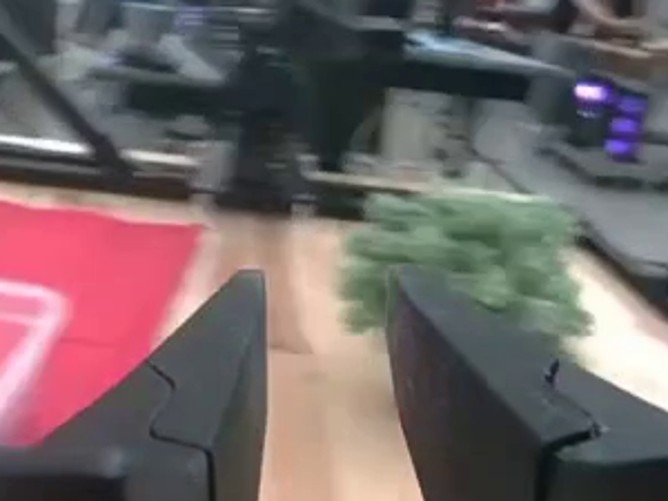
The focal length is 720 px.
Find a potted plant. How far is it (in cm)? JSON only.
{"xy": [486, 237], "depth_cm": 39.5}
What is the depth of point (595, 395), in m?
0.066
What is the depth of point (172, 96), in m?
1.127
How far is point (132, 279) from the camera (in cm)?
56.5
